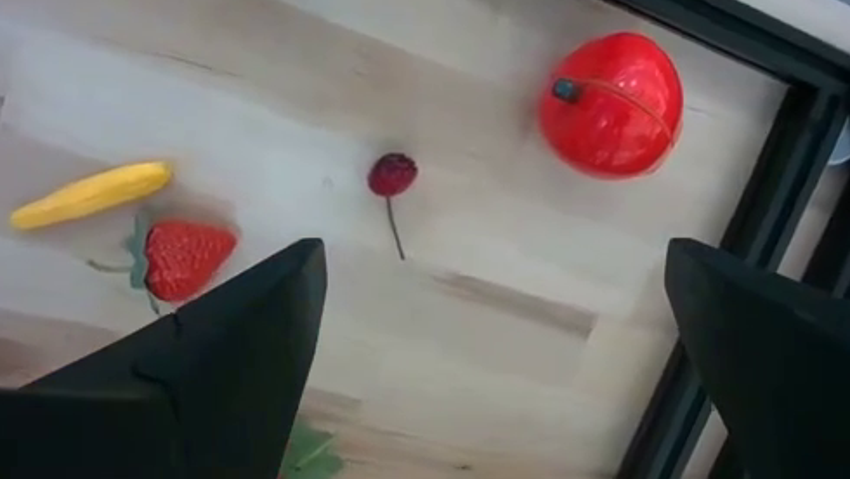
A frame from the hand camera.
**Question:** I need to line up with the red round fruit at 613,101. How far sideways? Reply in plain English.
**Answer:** Compared with the fingertips, the red round fruit at 613,101 sits off to the side by 4.8 centimetres to the right.

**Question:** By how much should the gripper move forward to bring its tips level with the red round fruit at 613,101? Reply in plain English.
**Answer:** Along the tool axis, the red round fruit at 613,101 sits beyond the tool tip by 11.4 centimetres.

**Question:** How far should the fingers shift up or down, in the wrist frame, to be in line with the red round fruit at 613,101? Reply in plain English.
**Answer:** The gripper's vertical error to the red round fruit at 613,101, expressed in its own frame, is 0.3 centimetres up.

